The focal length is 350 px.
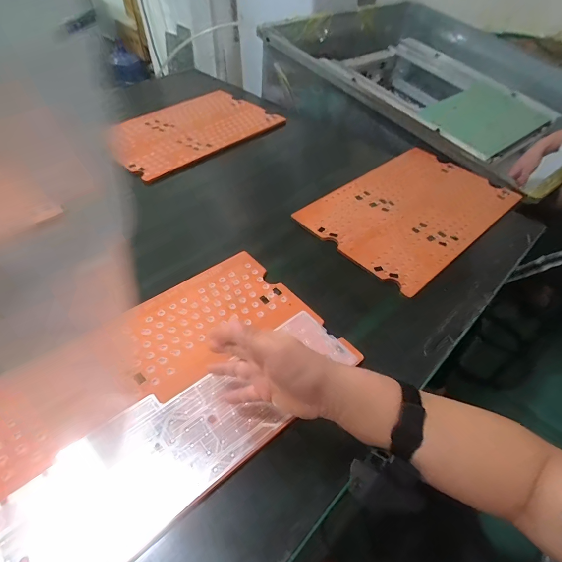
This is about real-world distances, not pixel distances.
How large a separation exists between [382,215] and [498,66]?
0.896m

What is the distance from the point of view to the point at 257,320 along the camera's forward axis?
507 millimetres

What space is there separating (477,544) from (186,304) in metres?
0.488

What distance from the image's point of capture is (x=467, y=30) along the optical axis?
3.913 ft

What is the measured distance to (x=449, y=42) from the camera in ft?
4.132

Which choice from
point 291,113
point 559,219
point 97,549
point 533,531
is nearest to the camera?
point 533,531

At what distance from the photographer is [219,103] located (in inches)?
39.31

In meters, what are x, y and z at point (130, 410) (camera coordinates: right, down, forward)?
(-0.179, 0.155, 0.414)

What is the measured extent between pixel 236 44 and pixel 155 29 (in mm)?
451

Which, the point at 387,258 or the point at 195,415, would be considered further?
the point at 387,258

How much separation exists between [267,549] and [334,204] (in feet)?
1.861

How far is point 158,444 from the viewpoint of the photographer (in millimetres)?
386

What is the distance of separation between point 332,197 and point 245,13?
4.877 ft

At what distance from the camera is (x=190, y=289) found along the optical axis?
54.3cm

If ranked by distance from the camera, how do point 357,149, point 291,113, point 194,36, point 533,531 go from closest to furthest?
point 533,531 → point 357,149 → point 291,113 → point 194,36

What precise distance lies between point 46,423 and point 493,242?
0.729m

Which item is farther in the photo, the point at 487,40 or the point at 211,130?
the point at 487,40

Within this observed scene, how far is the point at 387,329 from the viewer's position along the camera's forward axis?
1.700 feet

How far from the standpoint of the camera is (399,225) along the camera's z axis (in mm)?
651

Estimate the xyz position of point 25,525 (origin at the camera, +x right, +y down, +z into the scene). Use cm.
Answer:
(-24.8, 23.8, 33.7)

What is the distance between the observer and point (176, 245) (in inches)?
23.63

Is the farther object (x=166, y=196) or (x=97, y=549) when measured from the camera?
(x=166, y=196)

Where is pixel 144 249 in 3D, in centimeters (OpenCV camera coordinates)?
(-23.0, -5.2, 60.5)
